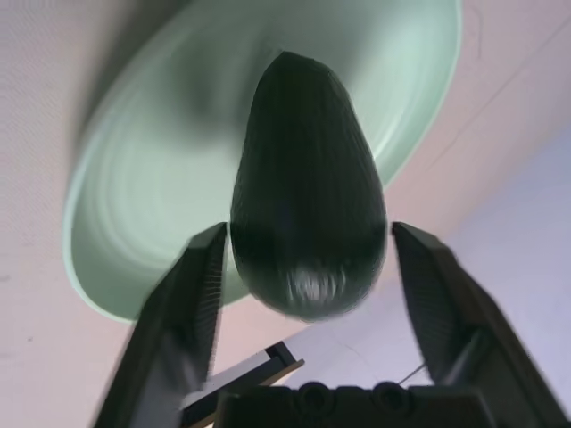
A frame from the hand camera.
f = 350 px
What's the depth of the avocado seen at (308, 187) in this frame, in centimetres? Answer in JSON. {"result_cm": 11.5}
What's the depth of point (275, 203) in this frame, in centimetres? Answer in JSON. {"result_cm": 11.7}
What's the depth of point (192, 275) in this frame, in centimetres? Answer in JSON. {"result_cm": 9.9}
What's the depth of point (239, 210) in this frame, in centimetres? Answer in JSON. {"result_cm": 12.7}
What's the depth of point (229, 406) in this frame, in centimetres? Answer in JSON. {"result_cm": 6.5}
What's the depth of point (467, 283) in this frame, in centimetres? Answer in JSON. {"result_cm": 9.3}
